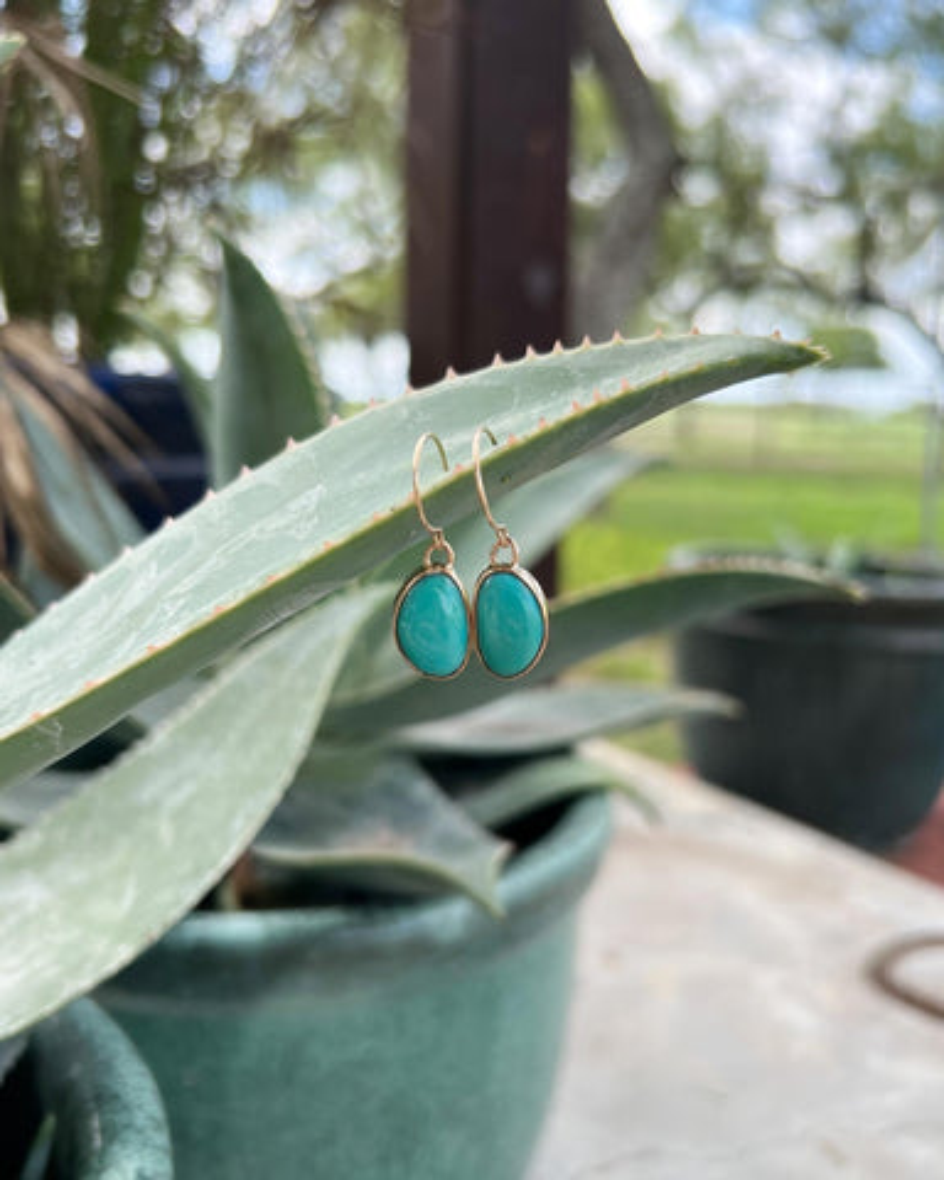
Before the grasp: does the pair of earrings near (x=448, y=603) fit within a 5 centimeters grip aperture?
yes
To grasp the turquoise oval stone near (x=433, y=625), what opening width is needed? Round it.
1 centimeter
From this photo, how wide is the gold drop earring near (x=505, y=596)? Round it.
1 centimeter
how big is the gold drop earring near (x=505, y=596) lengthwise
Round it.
4 centimeters
